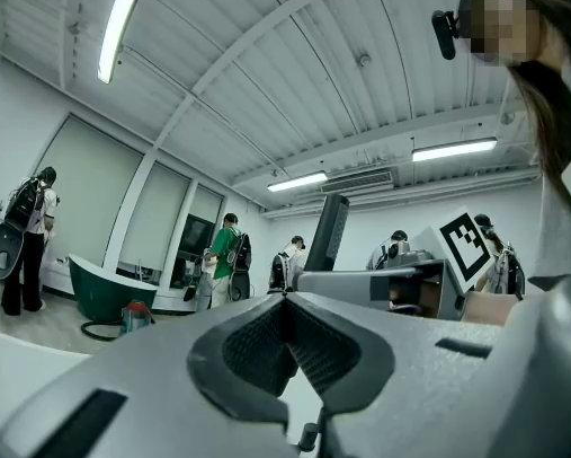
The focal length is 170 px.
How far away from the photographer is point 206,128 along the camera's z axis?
2112 millimetres

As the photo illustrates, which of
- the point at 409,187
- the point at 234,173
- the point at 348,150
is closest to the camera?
the point at 348,150

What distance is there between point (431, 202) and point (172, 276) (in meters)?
4.91

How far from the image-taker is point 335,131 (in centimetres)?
200.4

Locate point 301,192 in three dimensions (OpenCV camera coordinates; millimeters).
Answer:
(358, -822, 3738)

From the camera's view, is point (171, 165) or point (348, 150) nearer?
point (348, 150)

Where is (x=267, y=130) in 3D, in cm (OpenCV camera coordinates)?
(-25.0, -137.7, 212.6)

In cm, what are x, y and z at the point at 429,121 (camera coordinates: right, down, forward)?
(171.9, -121.6, 140.9)

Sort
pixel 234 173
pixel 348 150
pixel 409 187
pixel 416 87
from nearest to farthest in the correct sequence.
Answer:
pixel 416 87, pixel 348 150, pixel 409 187, pixel 234 173

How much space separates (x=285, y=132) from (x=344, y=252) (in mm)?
2488

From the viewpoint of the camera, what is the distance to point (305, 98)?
1.59 metres

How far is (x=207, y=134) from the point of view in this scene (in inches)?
88.72

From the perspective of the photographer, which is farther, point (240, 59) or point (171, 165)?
point (171, 165)

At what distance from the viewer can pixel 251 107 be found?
1766 mm

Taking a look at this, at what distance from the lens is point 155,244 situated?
2525 millimetres

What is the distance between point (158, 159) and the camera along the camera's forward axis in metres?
2.45

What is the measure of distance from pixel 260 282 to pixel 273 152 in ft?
10.13

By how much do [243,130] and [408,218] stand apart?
127.00 inches

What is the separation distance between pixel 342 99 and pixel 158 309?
4044 millimetres

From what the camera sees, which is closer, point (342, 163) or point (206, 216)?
point (342, 163)

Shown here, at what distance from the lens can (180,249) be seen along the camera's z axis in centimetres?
284.2

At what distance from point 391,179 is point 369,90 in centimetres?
150.5

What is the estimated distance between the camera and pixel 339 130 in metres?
1.98
